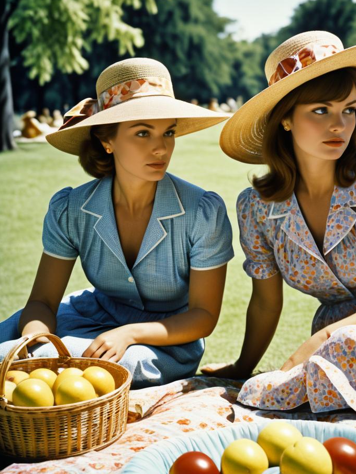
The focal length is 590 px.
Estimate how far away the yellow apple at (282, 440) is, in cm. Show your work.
Edges: (297, 429), (269, 464)
Real span ≈ 15.5 cm
Apparent span = √((297 − 269)² + (464 − 429)²) = 45 px
Depth = focal length × real span / apparent span = 590 × 15.5 / 45 = 203.2 cm
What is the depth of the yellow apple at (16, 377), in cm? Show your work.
Edges: (6, 376), (29, 376)
Real span ≈ 10.0 cm
Apparent span = 29 − 6 = 23 px
Depth = focal length × real span / apparent span = 590 × 10.0 / 23 = 256.5 cm
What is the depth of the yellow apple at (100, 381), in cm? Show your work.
Edges: (90, 366), (111, 392)
Real span ≈ 13.9 cm
Apparent span = √((111 − 90)² + (392 − 366)²) = 33 px
Depth = focal length × real span / apparent span = 590 × 13.9 / 33 = 248.5 cm
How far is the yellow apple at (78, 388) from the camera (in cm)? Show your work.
Edges: (54, 401), (95, 392)
Real span ≈ 16.3 cm
Apparent span = √((95 − 54)² + (401 − 392)²) = 42 px
Depth = focal length × real span / apparent span = 590 × 16.3 / 42 = 229.0 cm
